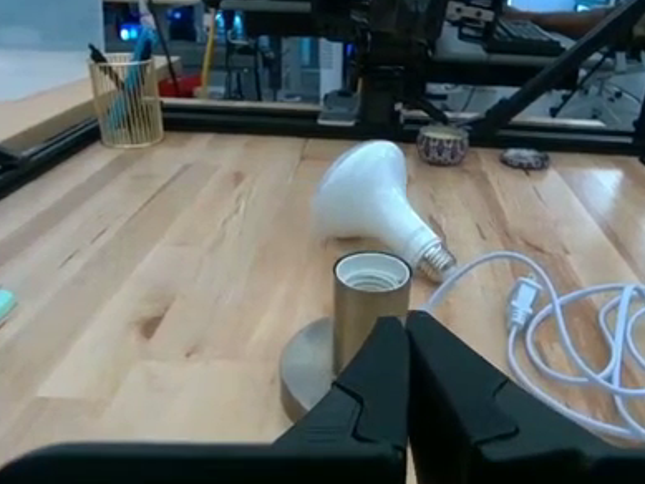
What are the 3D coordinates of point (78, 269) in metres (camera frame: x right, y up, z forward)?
(-0.195, -0.022, 0.443)

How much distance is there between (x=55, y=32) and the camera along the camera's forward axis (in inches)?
35.04

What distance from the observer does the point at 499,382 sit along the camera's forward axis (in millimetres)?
72

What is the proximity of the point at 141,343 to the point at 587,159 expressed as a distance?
59.6 cm

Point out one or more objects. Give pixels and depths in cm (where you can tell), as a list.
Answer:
- socket (367, 319)
- bulb (375, 203): 43.7 cm

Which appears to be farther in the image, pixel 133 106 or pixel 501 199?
pixel 133 106

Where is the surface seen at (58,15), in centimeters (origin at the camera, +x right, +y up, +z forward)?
(-42.0, 36.2, 88.3)

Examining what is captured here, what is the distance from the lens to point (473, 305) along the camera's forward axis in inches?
15.75

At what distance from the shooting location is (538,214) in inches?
21.19

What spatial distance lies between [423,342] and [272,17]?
1022mm

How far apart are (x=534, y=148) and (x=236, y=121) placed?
0.408 m

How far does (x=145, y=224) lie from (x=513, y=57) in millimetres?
752

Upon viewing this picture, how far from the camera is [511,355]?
0.343 metres

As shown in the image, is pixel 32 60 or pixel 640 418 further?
pixel 32 60

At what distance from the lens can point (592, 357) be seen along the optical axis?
1.143 ft

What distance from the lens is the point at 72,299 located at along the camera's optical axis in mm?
405

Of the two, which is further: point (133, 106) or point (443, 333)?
point (133, 106)

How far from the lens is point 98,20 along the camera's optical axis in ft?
3.131
